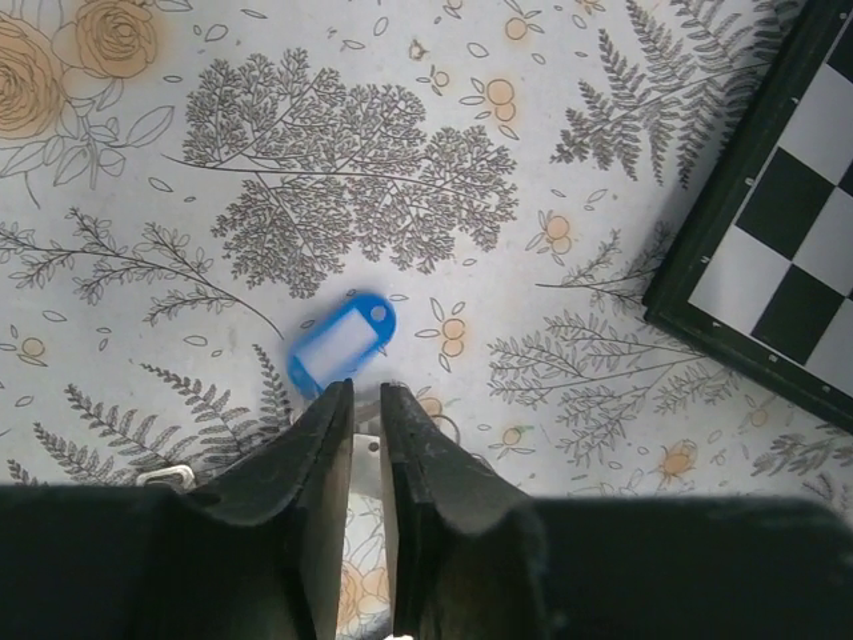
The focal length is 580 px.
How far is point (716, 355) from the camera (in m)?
0.24
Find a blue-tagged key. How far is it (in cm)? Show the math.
Position in the image: (353, 332)
Edges: (293, 383), (391, 305)
Apparent size = √((391 - 293)² + (383 - 305)²) = 125 px
Real size ≈ 5.0 cm
Depth = focal length · real size / apparent size = 580 · 5.0 / 125 = 23.2 cm
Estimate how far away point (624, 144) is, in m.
0.24
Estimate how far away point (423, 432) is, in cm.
10.6
